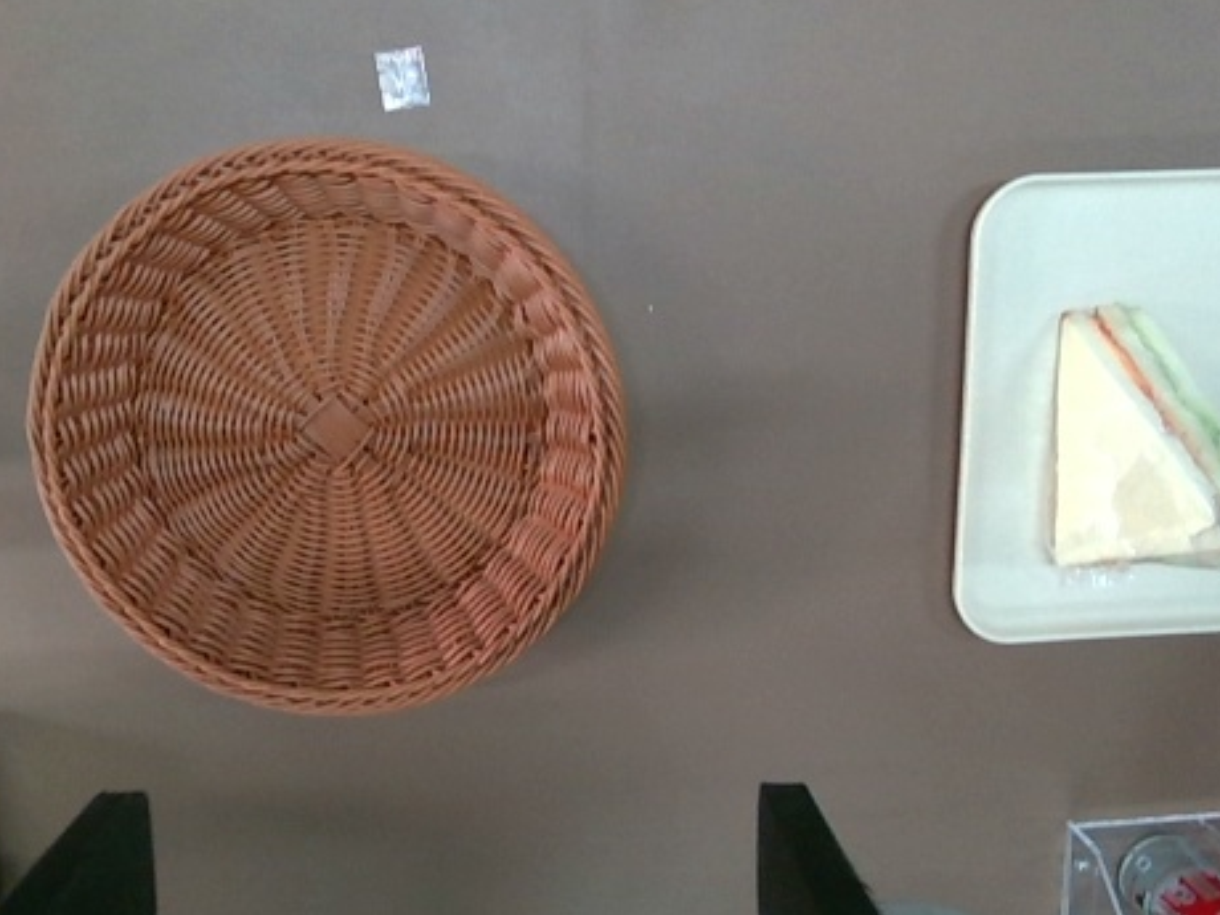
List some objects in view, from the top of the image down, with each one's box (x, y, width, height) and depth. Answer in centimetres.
small white sticker: [374, 45, 56, 66], 52.9 cm
round wicker basket: [29, 138, 597, 575], 54.7 cm

